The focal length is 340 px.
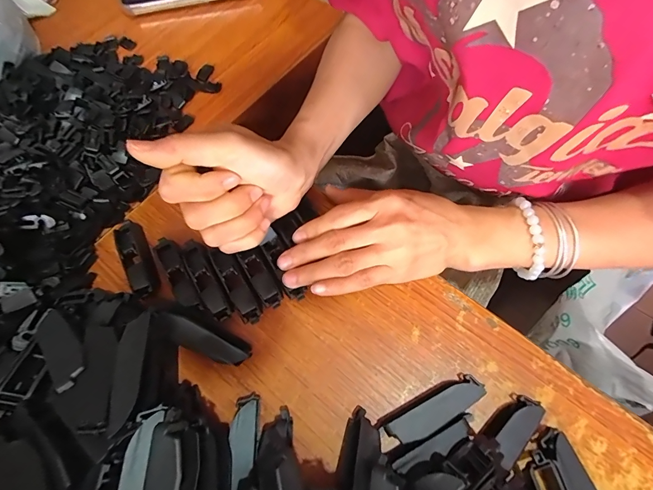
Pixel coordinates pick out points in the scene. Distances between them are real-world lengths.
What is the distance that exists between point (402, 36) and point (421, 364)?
26.6cm

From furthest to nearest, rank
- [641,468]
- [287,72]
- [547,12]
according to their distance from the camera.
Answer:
1. [287,72]
2. [641,468]
3. [547,12]

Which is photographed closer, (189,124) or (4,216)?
(4,216)

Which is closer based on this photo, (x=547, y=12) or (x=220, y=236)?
(x=547, y=12)

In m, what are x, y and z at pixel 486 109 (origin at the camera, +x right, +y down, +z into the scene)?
(0.095, -0.080, 0.198)

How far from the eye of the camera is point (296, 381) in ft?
0.795

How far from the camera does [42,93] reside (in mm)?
336

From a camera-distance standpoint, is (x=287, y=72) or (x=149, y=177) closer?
(x=149, y=177)

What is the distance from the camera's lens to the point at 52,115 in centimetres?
31.4

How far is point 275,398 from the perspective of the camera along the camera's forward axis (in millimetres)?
239

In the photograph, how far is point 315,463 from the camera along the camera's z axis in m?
0.223

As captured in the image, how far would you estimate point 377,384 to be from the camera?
0.788ft

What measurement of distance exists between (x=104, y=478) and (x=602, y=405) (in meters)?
0.303

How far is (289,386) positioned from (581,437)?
0.653 feet

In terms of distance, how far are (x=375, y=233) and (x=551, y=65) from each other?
0.435 ft

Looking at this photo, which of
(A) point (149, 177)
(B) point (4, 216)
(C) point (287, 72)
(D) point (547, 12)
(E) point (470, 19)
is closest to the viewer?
(D) point (547, 12)

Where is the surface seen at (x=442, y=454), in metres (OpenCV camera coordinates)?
(0.072, 0.130, 0.206)

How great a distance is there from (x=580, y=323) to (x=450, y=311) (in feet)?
1.102

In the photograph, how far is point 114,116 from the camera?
32.0cm

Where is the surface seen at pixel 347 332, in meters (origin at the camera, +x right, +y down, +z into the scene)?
(0.017, 0.067, 0.254)

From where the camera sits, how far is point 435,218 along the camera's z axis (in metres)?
0.246

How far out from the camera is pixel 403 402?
234 mm

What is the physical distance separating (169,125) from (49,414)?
25.4cm
